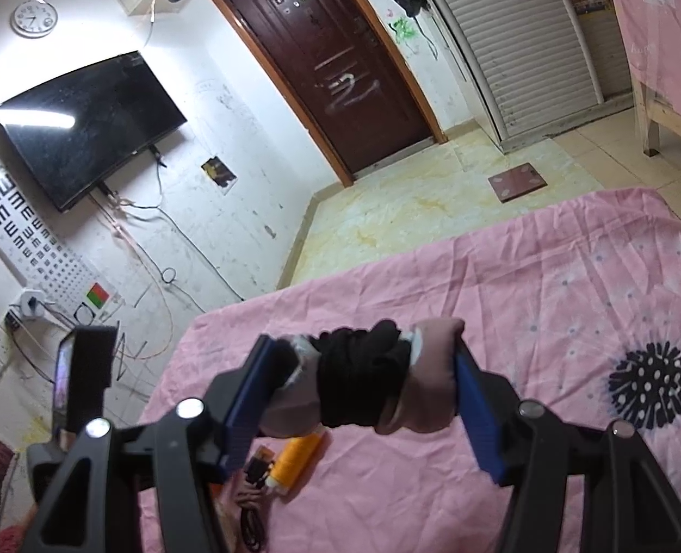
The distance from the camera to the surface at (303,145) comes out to 2.49 m.
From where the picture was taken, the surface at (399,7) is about 1.67 m away.
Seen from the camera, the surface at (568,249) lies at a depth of 0.19 m.
